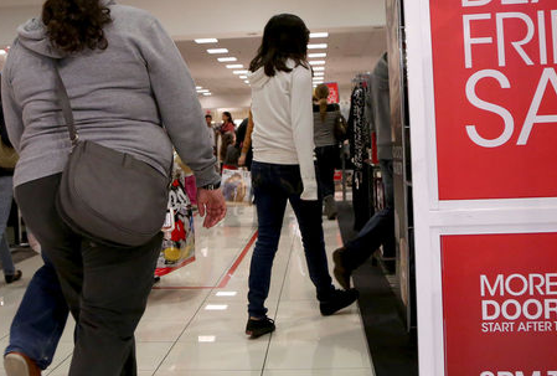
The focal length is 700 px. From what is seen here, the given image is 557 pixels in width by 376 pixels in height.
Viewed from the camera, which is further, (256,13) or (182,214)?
(256,13)

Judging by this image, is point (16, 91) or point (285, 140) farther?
point (285, 140)

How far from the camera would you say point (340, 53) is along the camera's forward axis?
17.7 m

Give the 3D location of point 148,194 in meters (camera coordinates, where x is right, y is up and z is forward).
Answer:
(-0.29, -0.01, 1.56)

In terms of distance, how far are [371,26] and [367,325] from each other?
943cm

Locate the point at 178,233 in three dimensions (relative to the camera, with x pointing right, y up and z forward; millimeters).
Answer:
(-580, -264, 4026)

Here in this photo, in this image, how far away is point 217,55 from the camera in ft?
56.0

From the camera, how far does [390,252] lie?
186 inches

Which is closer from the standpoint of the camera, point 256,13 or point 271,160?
point 271,160

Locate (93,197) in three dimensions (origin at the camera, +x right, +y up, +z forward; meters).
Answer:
(-0.39, -0.02, 1.47)

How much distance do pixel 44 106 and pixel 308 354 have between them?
1747 mm

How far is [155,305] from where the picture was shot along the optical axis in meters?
3.90

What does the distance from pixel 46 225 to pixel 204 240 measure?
16.0ft

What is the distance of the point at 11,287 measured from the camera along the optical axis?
437 cm

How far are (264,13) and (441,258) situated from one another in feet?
36.5

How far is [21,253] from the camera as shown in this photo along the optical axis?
18.7ft

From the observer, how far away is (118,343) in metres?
1.64

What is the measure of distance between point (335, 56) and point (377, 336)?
1559cm

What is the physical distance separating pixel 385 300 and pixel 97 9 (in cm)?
268

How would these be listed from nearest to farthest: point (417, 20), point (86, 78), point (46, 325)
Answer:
point (417, 20) < point (86, 78) < point (46, 325)

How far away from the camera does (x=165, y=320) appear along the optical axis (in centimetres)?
356

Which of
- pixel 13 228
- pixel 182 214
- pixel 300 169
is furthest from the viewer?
pixel 13 228

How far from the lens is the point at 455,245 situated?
1366 millimetres
